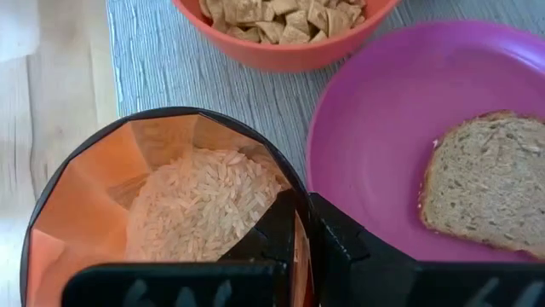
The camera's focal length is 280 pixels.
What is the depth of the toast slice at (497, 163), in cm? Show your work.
Physical size ≈ 8.5 cm
Opposite edges: (478, 242), (510, 112)
Size in pixels = √((510 − 478)² + (242 − 112)²) = 134 px
Depth = focal length × physical size ÷ size in pixels = 280 × 8.5 ÷ 134 = 17.8 cm
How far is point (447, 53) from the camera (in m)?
0.198
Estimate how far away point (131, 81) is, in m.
0.224
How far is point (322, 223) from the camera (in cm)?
7.8
